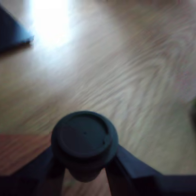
> Any idea how wide the dark grey coffee capsule at <84, 141> is? No need to be exact. Spell it out.
three centimetres
> Please tell me whether the wood-grain table at <115, 73> or the dark grey coffee capsule at <84, 141> is farther from the camera.
the wood-grain table
> Can you measure the wood-grain table at <115, 73> to the dark grey coffee capsule at <84, 141>? No need to be exact. Spell it out.
fifteen centimetres
